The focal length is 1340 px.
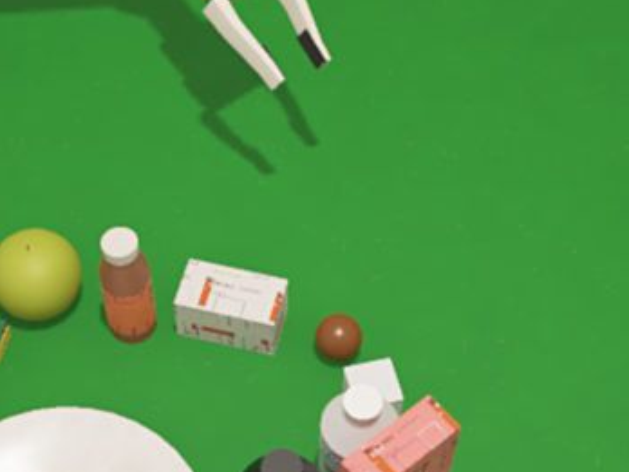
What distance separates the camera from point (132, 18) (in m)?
1.45

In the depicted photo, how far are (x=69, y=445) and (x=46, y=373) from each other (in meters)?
0.08

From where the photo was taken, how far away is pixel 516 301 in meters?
1.25

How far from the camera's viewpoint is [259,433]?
1.17 meters

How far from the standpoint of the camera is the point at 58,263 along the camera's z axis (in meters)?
1.18

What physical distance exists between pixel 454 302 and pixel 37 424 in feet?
1.29

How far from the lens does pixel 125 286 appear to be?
113.7 cm

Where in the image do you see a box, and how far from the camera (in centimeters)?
[232, 306], 117.5 centimeters

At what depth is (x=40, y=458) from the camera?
1136 mm

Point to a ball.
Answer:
(338,337)

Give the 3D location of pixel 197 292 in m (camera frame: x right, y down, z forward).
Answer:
(-0.103, 0.050, 1.183)

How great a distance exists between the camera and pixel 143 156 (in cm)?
133.9

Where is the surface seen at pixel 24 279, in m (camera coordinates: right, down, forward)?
(-0.254, 0.038, 1.168)

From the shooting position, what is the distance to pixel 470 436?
1168 millimetres
